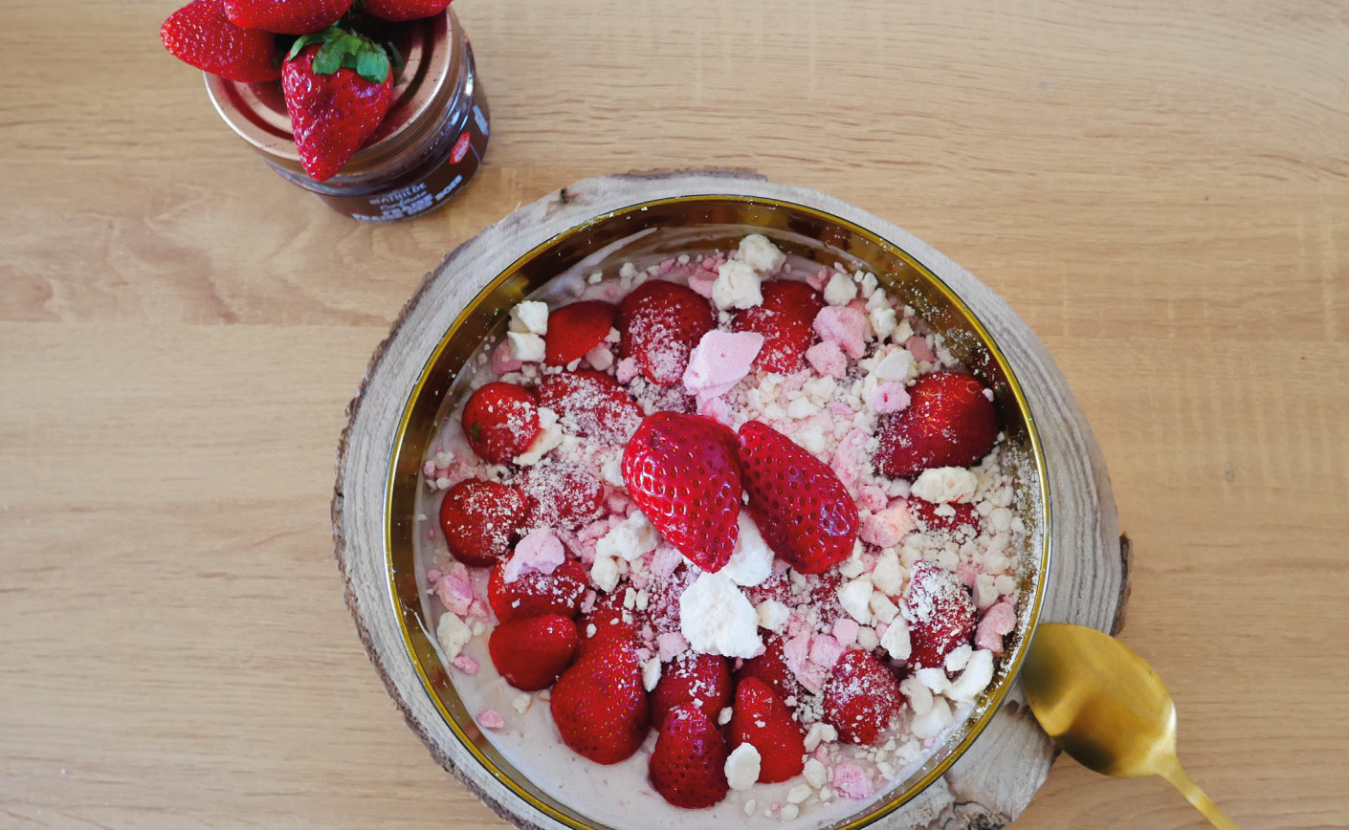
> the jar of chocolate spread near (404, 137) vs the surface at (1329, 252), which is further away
the surface at (1329, 252)
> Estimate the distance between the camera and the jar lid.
38.7 centimeters
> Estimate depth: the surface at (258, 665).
43.7 centimeters
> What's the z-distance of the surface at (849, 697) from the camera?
38.3 centimeters
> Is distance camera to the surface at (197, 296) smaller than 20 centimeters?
no
